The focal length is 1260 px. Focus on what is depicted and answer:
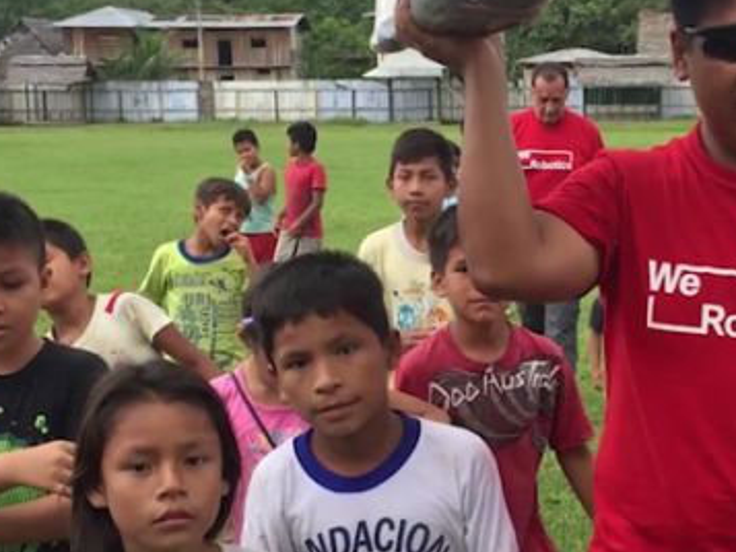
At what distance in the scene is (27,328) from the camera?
2.98m

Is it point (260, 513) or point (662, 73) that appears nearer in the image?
point (260, 513)

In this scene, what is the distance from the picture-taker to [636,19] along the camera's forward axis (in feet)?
233

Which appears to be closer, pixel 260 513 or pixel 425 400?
pixel 260 513

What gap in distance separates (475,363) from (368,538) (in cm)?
95

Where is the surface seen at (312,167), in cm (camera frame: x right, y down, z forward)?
(-48, -96, 1136)

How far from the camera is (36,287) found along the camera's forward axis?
3.03 metres

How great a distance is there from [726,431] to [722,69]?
61 cm

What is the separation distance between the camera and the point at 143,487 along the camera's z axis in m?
2.39

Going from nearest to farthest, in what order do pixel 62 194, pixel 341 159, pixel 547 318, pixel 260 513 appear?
pixel 260 513, pixel 547 318, pixel 62 194, pixel 341 159

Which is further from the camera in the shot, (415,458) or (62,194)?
(62,194)

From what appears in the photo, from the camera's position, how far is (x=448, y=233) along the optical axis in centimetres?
386

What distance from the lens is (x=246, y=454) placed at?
3.74 metres

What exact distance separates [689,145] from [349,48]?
2780 inches

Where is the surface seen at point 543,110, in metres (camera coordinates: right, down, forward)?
(1.11, -1.05, 7.92)

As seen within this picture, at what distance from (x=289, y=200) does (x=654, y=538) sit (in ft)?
31.1

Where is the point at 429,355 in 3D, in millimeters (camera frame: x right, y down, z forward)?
(176, 224, 3571)

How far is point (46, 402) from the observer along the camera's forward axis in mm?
2946

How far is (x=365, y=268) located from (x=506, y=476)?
0.89 meters

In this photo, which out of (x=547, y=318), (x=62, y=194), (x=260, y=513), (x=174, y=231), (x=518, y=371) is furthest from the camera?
(x=62, y=194)

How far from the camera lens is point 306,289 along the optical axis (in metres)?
2.75

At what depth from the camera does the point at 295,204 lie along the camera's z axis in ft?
37.6

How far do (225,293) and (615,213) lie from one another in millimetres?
4478
